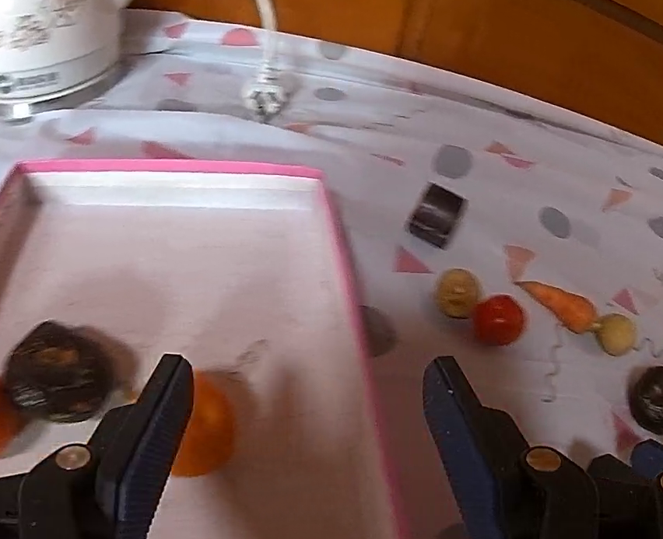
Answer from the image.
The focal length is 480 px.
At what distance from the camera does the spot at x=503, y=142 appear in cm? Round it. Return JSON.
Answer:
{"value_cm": 42}
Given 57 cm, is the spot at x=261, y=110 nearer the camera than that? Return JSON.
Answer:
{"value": true}
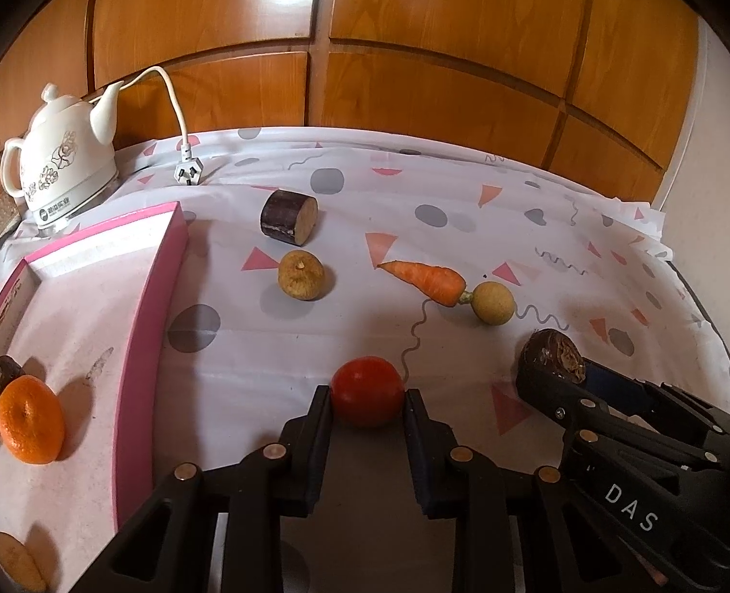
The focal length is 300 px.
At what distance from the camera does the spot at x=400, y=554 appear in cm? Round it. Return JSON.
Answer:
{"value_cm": 8}
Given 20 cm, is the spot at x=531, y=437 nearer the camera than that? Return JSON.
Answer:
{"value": true}
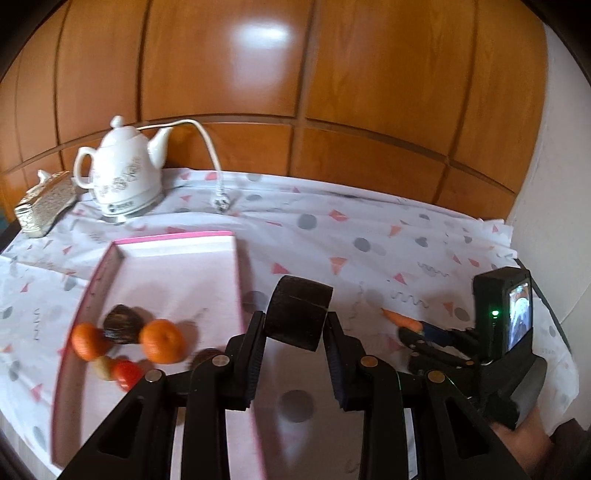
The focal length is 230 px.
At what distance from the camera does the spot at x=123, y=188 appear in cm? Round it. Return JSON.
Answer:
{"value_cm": 30}
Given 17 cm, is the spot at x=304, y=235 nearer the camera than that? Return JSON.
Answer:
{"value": false}
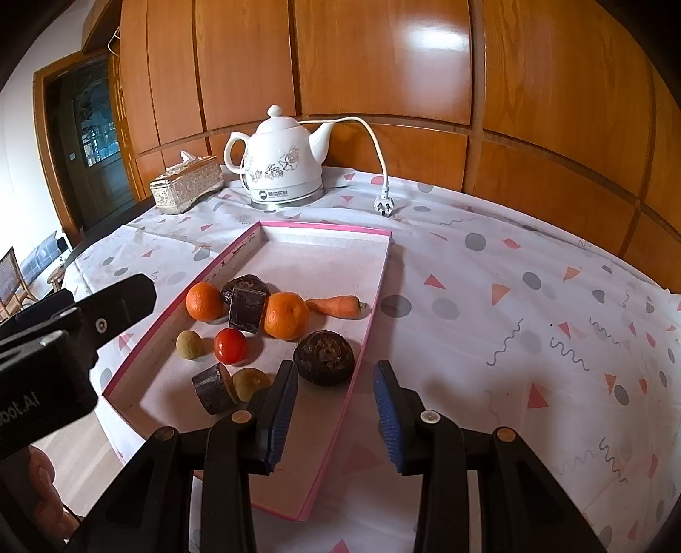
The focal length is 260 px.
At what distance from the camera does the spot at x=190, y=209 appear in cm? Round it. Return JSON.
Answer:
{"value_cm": 54}
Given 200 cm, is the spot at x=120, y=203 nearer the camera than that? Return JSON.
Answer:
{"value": false}
